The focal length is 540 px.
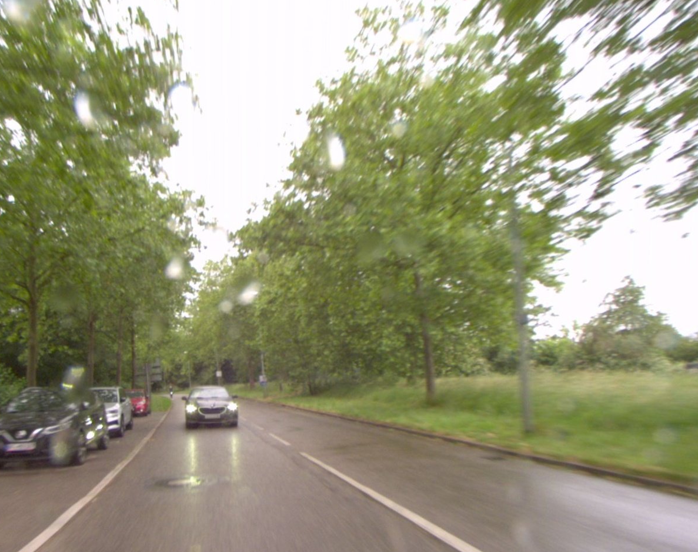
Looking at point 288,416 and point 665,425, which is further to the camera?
point 288,416

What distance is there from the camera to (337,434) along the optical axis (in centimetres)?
1512

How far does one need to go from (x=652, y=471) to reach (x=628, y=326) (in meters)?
61.2

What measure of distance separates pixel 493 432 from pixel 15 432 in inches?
418

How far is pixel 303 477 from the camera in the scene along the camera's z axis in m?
8.71

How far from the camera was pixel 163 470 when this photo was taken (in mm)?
9421

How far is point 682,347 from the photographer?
6701 centimetres

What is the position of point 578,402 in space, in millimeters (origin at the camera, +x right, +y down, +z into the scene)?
(4973, 2940, 13148)

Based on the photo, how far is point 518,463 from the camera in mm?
9923

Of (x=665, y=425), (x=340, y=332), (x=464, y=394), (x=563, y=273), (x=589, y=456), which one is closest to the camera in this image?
(x=589, y=456)

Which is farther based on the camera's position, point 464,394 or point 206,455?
point 464,394

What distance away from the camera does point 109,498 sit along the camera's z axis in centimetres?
693

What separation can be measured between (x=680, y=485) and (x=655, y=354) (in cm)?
5409

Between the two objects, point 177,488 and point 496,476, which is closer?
point 177,488

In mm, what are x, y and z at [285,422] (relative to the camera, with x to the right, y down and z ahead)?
(-2480, 5509, 19841)

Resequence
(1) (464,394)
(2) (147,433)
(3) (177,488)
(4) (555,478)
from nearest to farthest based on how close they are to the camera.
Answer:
(3) (177,488) < (4) (555,478) < (2) (147,433) < (1) (464,394)

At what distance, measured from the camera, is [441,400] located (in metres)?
19.2

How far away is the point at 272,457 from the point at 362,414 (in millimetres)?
8531

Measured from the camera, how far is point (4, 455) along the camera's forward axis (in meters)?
7.84

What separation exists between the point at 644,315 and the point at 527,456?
5924cm

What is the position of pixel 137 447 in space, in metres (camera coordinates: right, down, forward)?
(-5.51, 4.36, 12.66)

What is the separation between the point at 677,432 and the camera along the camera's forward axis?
10.5 metres

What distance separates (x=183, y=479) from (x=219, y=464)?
166 cm
